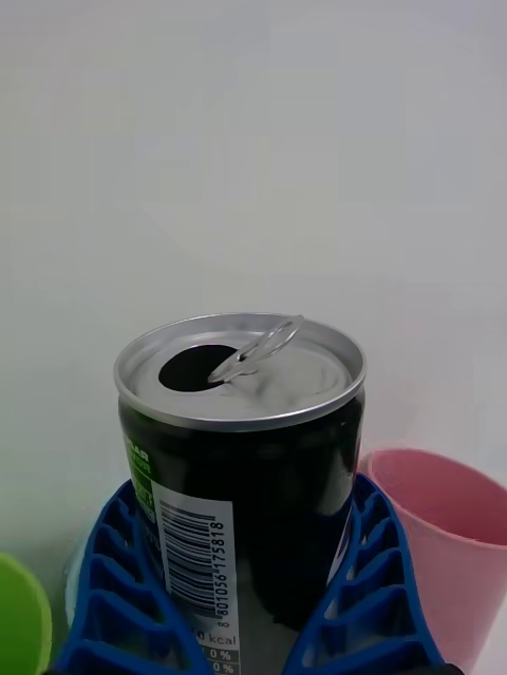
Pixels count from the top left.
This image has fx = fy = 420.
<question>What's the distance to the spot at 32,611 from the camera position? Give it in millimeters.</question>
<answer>232 millimeters</answer>
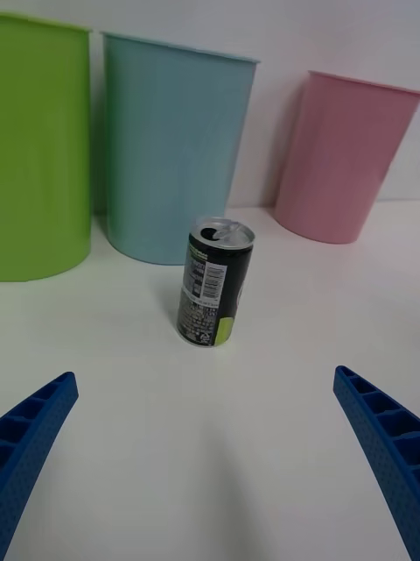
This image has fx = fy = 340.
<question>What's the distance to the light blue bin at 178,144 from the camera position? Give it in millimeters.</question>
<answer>336 millimeters</answer>
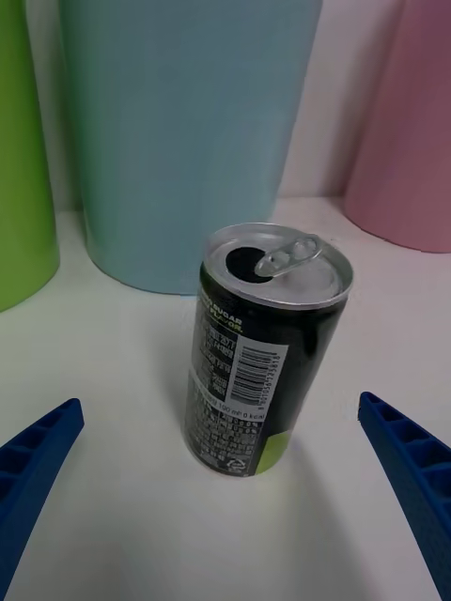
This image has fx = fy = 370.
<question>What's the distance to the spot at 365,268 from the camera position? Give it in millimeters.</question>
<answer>341 millimeters</answer>
